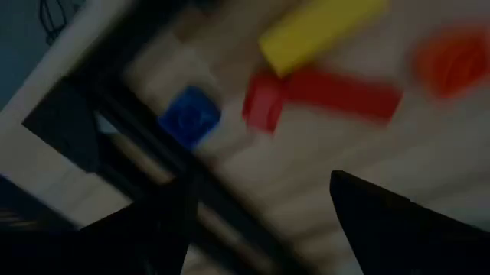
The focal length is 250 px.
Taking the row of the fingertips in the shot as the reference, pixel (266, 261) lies below it.
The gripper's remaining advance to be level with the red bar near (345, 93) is 6.4 cm.
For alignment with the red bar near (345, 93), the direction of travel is right.
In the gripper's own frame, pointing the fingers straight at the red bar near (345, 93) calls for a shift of 5.4 cm right and 2.9 cm up.
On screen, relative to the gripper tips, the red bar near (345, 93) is higher.
